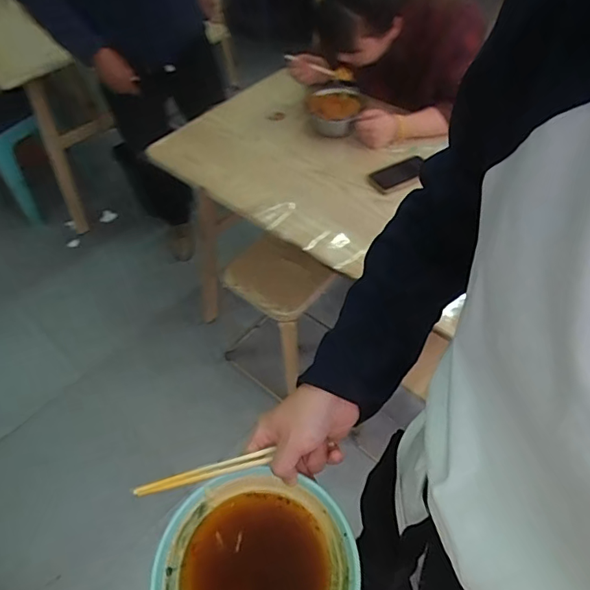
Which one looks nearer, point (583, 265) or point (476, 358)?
point (583, 265)

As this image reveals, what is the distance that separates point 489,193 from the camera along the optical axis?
321 millimetres

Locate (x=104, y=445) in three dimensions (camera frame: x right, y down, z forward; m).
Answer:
(-0.597, 0.472, 1.511)

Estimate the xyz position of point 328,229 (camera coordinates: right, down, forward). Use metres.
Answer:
(0.076, -0.149, 1.102)

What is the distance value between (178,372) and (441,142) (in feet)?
3.659

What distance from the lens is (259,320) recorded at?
1794 millimetres

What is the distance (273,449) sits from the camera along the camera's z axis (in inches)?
19.23

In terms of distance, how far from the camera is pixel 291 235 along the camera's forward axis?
107.9cm

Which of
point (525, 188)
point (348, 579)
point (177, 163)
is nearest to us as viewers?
point (525, 188)

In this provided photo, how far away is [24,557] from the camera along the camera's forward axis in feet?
4.338

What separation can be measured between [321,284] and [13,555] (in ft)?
3.685

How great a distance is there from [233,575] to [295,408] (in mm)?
168

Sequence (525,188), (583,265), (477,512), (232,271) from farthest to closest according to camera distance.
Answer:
(232,271) > (477,512) > (525,188) > (583,265)

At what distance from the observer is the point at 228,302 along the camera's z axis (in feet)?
6.103

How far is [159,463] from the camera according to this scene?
4.944 feet

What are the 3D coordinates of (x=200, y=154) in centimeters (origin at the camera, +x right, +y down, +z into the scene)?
(-23.9, -35.3, 121.5)

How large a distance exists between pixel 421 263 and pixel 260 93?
106.8cm

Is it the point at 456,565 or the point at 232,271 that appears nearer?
the point at 456,565

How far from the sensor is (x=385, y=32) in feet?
3.595

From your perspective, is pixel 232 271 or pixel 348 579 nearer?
pixel 348 579

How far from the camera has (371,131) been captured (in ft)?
3.955

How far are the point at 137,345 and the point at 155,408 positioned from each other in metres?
0.283

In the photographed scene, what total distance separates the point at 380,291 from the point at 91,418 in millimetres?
1382
